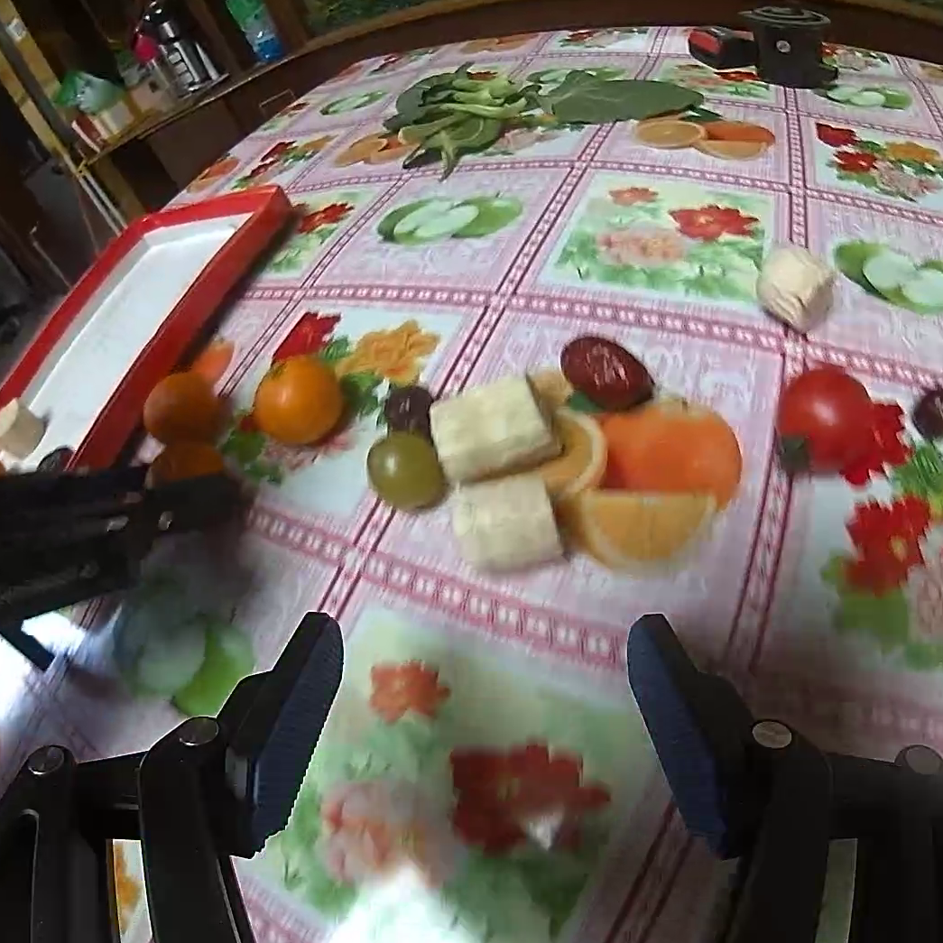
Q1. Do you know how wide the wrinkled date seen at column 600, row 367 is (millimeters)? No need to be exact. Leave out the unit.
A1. 20

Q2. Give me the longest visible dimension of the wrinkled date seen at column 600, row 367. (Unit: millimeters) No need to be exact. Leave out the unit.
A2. 32

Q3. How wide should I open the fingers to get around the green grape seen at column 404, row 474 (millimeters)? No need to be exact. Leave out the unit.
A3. 23

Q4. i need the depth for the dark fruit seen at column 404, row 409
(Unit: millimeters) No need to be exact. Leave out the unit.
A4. 183

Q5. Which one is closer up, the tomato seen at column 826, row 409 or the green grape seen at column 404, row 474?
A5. tomato

